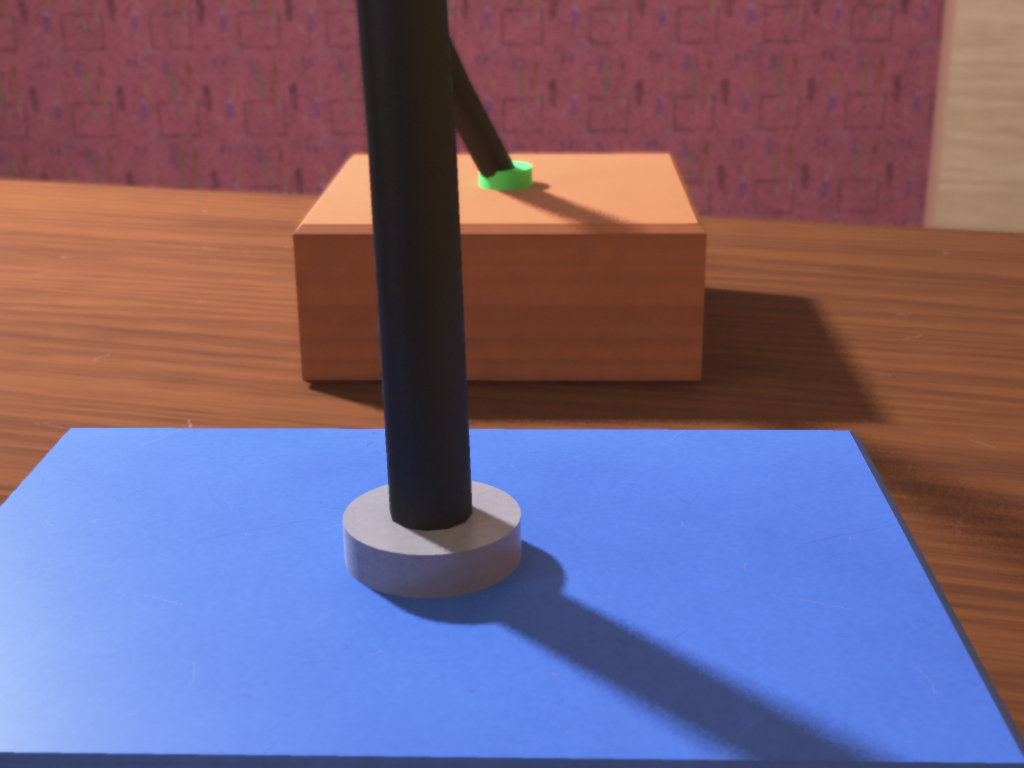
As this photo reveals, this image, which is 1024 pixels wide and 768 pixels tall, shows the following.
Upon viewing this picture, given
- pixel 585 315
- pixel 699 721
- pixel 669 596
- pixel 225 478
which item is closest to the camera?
pixel 699 721

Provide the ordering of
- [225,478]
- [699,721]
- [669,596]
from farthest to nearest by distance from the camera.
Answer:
[225,478]
[669,596]
[699,721]

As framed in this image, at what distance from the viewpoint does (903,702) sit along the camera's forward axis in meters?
0.12

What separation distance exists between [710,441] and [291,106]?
9.951 ft

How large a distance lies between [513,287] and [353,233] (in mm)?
40

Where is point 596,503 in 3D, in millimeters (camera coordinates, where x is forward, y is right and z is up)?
(163, 10, -14)

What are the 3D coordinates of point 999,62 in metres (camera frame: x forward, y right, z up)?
(1.408, 0.502, 0.331)

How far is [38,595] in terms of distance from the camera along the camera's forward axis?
14.3cm

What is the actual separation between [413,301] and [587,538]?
3.6 centimetres

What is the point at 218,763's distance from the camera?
11.7 cm

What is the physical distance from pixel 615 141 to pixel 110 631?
3069 mm

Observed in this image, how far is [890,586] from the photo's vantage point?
144 millimetres

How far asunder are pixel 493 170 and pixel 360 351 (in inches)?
2.43

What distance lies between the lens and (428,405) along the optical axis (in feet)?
0.47

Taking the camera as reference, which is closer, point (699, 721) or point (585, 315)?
point (699, 721)

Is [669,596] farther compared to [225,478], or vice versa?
[225,478]

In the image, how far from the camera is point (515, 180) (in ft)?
1.17

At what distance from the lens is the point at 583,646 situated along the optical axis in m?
0.13

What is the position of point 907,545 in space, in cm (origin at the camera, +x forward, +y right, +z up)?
(15.2, 4.4, -1.8)

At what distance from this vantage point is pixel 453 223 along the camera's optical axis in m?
0.14

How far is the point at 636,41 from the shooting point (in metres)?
3.06

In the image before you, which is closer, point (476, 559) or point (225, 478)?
point (476, 559)

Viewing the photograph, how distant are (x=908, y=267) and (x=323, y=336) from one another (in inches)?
7.96
